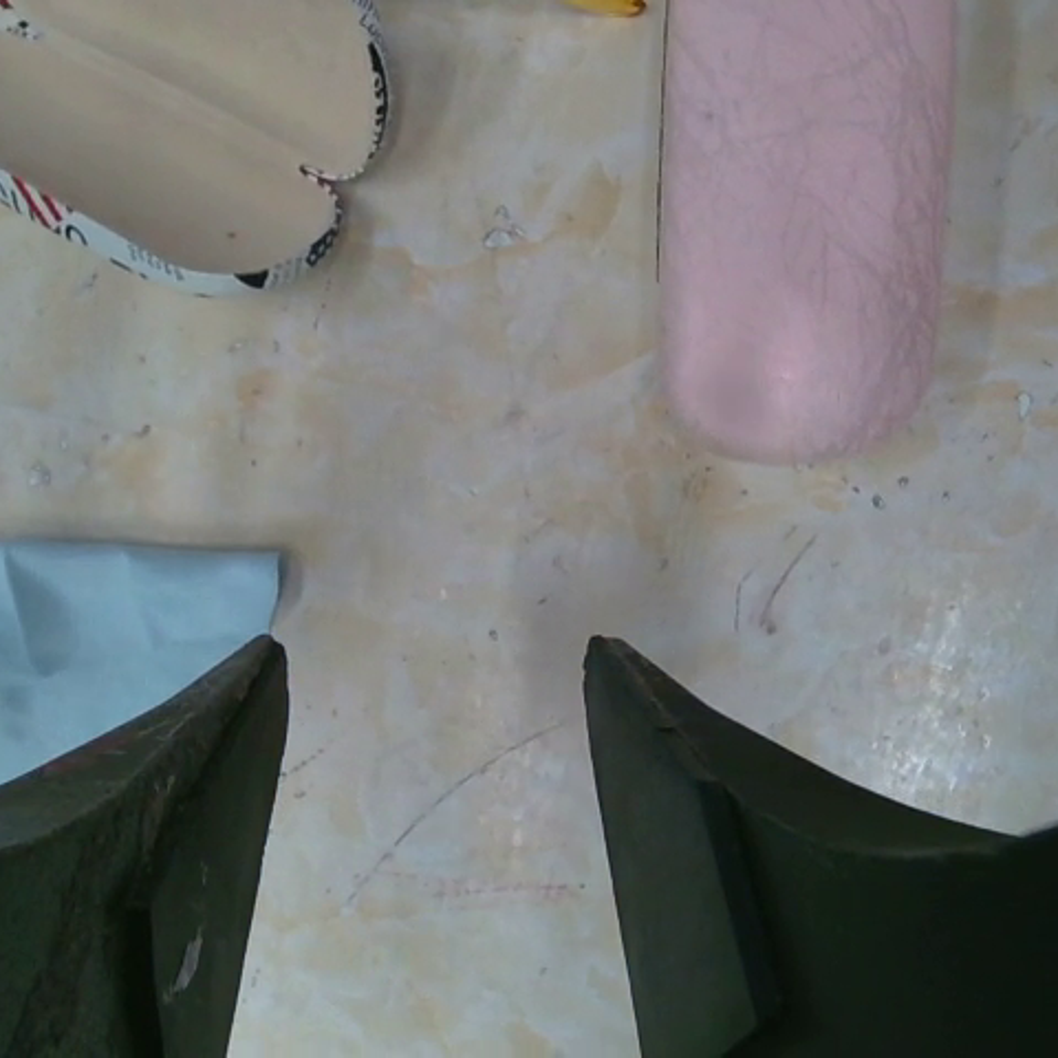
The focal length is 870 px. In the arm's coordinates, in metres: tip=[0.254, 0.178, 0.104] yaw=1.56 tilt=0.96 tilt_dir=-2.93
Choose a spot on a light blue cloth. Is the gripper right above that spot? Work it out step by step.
Light blue cloth: pixel (49, 644)
Spot straight below the gripper: (546, 626)
Offset right in the picture ≈ -0.165 m
Offset up in the picture ≈ -0.010 m
Picture right, in the arm's axes = (cos(yaw), sin(yaw)) = (cos(1.56), sin(1.56)) = (0.011, 1.000)
Picture up, in the arm's axes = (-sin(yaw), cos(yaw)) = (-1.000, 0.011)
Move = offset right × picture right + offset up × picture up = -0.165 × (0.011, 1.000) + (-0.010) × (-1.000, 0.011) = (0.008, -0.165) m
New position = tip + move = (0.254, 0.178) + (0.008, -0.165) = (0.262, 0.013) m
Length of the move = √(0.008² + (-0.165)²) = 0.165 m
Lined up (within 0.02 m)? 0.165 ≥ 0.02, so no
